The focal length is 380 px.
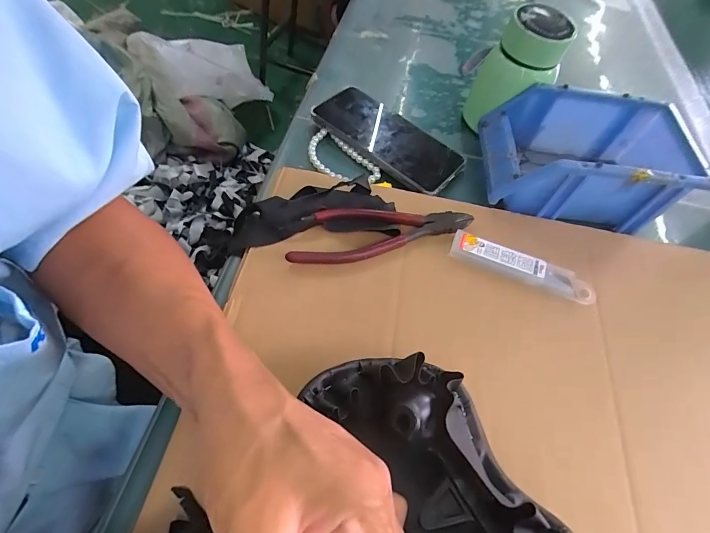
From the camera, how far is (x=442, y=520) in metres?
0.19

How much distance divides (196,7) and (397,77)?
240.3 cm

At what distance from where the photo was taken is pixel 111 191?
0.716ft

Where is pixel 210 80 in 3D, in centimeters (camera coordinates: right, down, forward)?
(-54.4, -69.7, 140.9)

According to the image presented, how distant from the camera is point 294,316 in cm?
29.2

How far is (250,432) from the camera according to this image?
14.4cm

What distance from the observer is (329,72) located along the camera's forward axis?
19.46 inches

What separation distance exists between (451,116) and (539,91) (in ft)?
0.36

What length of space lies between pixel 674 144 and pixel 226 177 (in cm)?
118.7

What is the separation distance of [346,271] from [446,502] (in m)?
0.17

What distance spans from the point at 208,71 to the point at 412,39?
3.605ft

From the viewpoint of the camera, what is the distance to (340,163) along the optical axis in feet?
1.31

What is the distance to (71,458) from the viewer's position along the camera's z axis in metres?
0.32

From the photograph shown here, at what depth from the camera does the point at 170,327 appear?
0.19 metres

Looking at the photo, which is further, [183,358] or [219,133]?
[219,133]

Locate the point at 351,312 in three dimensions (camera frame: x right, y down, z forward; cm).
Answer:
(-0.3, 3.7, 29.9)

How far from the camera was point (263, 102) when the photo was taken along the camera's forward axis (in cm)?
156.4

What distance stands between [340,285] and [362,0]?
52.5cm

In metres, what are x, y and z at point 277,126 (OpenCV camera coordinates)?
(-0.315, -0.568, 1.523)

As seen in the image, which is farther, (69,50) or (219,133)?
(219,133)

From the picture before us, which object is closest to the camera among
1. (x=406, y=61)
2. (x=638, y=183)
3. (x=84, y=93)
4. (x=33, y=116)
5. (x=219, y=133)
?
(x=33, y=116)

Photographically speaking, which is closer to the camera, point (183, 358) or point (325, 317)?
point (183, 358)

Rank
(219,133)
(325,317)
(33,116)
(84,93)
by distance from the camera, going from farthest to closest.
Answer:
(219,133), (325,317), (84,93), (33,116)
